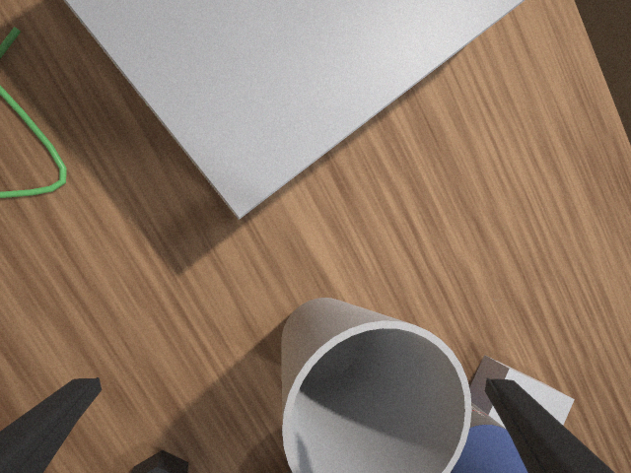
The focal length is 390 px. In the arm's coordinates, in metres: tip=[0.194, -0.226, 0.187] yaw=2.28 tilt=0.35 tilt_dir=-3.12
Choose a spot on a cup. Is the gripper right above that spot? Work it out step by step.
Cup: pixel (369, 393)
Where the gripper would land: (259, 292)
Offset right in the image ≈ 0.060 m
Offset up in the image ≈ -0.055 m
Image right, in the arm's axes = (cos(yaw), sin(yaw)) = (cos(2.28), sin(2.28)) = (-0.651, 0.759)
Image up, in the arm's axes = (-sin(yaw), cos(yaw)) = (-0.759, -0.651)
Move = offset right * image right + offset up * image up = 0.060 * (-0.651, 0.759) + (-0.055) * (-0.759, -0.651) = (0.003, 0.081) m
New position = tip + move = (0.194, -0.226) + (0.003, 0.081) = (0.197, -0.145) m
Distance to move = sqrt(0.003^2 + 0.081^2) = 0.081 m
Lined up (within 0.02 m)? 0.081 >= 0.02, so no
